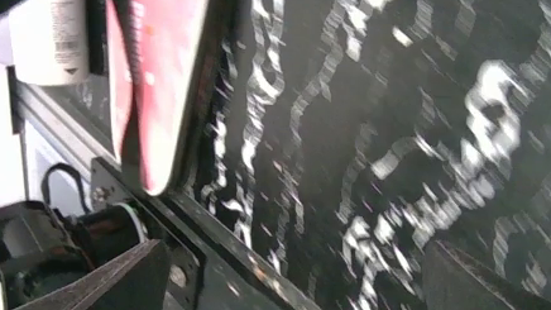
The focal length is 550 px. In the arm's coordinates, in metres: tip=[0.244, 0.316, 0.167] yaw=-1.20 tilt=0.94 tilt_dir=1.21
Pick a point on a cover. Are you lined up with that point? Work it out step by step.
Cover: at (168, 12)
Going straight down, the gripper lands at: (533, 158)
Gap right in the image ≈ -0.272 m
Gap up in the image ≈ 0.066 m
Image right, in the arm's axes = (cos(yaw), sin(yaw)) = (cos(-1.20), sin(-1.20)) = (0.362, -0.932)
Image up, in the arm's axes = (-sin(yaw), cos(yaw)) = (0.932, 0.362)
Move = gap right * image right + gap up * image up = -0.272 * (0.362, -0.932) + 0.066 * (0.932, 0.362) = (-0.037, 0.277) m
Target = tip + move = (0.244, 0.316) + (-0.037, 0.277) = (0.207, 0.593) m
Distance to move = sqrt((-0.037)^2 + 0.277^2) = 0.279 m
Lined up (within 0.02 m)? 0.279 >= 0.02, so no
